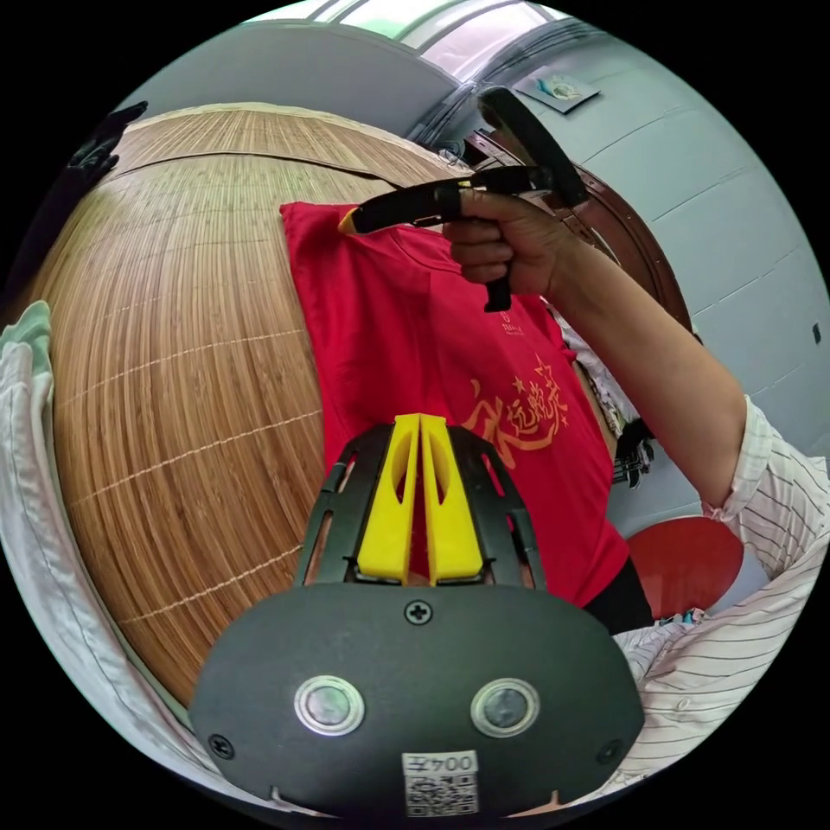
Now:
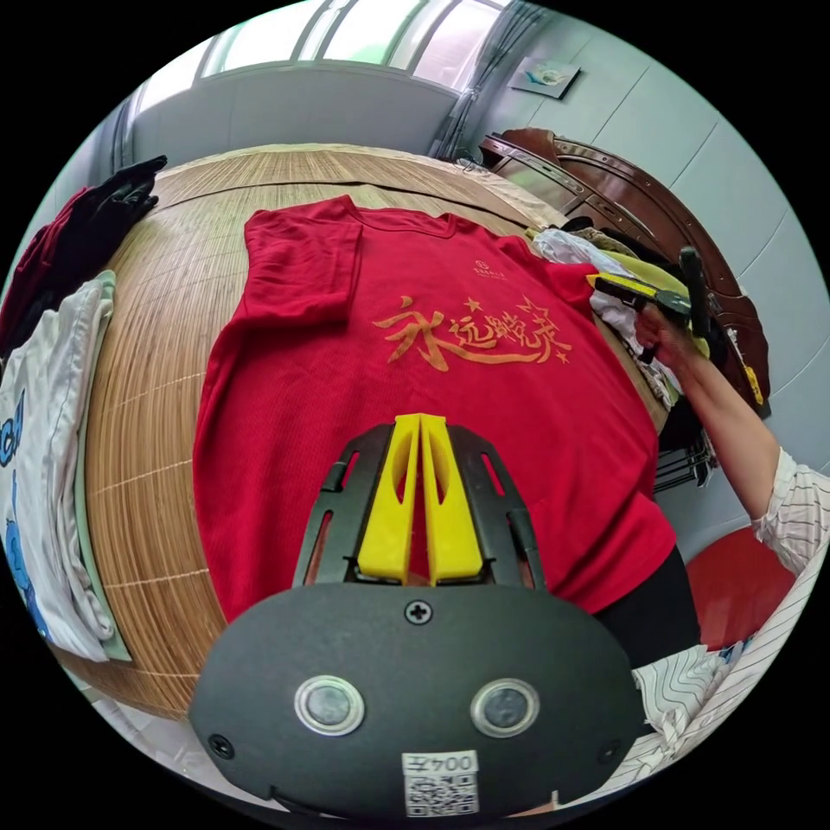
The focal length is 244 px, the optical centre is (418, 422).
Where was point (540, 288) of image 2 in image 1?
[541, 338]
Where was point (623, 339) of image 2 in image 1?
[590, 378]
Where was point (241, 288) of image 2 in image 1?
[298, 366]
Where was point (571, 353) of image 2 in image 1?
[568, 413]
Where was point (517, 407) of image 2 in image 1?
[550, 486]
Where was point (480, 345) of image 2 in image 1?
[527, 431]
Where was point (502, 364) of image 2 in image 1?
[540, 447]
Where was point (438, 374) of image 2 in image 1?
[511, 473]
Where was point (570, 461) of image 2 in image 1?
[575, 518]
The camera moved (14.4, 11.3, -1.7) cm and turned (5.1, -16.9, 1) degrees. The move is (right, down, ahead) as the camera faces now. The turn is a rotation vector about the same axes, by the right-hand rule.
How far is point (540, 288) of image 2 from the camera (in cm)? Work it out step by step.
Match in image 1: (541, 338)
Lens distortion: too large to triangulate
Depth ≈ 39.1 cm
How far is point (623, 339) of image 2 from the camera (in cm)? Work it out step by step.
Match in image 1: (590, 378)
Lens distortion: too large to triangulate
Depth ≈ 45.3 cm
